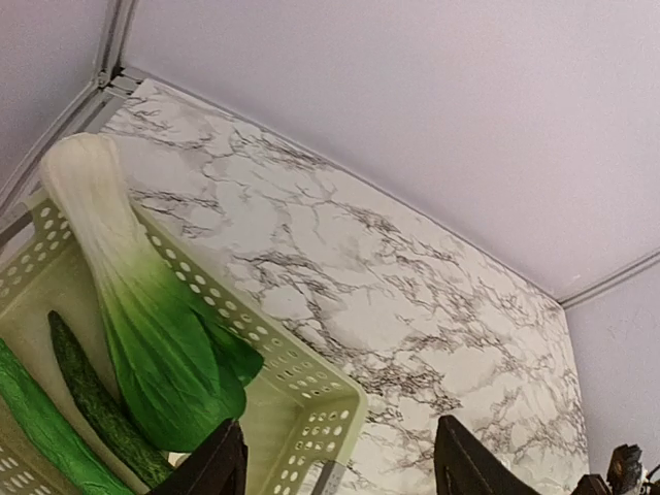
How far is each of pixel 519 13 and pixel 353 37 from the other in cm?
21.9

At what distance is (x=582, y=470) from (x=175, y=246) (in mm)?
928

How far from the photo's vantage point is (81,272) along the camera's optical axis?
248mm

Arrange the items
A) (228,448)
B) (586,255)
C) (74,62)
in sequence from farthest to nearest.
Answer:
1. (586,255)
2. (74,62)
3. (228,448)

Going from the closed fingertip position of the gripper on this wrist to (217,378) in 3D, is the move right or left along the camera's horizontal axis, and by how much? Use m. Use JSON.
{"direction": "left", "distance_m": 0.084}

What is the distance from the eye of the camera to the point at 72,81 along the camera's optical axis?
325 mm

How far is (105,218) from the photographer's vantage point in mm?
182

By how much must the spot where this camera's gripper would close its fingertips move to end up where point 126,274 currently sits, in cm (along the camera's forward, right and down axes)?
(9.8, -13.2, -4.0)

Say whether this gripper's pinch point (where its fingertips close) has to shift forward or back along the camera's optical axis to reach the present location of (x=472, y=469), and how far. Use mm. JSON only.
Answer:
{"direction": "back", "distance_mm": 30}

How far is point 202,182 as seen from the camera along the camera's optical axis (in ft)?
1.210

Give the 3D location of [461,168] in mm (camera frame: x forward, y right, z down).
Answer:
(541, 207, -142)

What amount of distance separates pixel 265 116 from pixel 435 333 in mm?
399

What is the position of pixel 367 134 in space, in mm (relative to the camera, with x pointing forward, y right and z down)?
(500, 47, -180)

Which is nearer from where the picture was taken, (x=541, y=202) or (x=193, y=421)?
(x=193, y=421)

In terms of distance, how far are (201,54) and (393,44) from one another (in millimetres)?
255

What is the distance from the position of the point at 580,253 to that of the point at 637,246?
0.194 meters

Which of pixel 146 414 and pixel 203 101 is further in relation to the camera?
pixel 203 101

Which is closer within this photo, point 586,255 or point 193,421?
point 193,421

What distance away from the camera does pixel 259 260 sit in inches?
14.42

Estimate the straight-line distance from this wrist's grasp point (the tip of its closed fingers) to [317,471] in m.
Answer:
0.176

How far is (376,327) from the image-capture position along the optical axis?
416mm

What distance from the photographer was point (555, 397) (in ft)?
2.017

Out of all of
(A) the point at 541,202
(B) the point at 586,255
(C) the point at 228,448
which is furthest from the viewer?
(B) the point at 586,255

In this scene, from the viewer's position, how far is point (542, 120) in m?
0.446

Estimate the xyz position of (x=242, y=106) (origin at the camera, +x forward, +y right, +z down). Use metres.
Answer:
(0.459, -0.135, -0.213)

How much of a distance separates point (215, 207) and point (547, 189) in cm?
56.3

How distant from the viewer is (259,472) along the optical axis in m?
0.257
